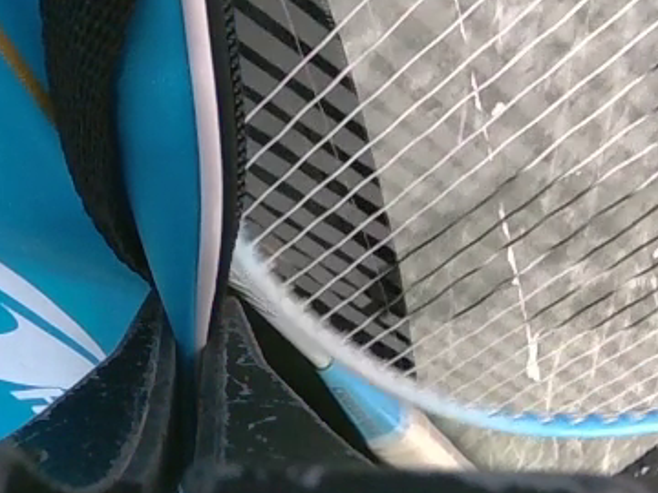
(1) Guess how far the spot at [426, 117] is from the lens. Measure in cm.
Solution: Roughly 31.4cm.
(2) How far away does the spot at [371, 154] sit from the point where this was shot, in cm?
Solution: Somewhere near 30.8cm.
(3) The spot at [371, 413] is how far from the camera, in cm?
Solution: Depth: 32.5cm.
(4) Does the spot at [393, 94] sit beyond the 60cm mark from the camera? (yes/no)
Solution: No
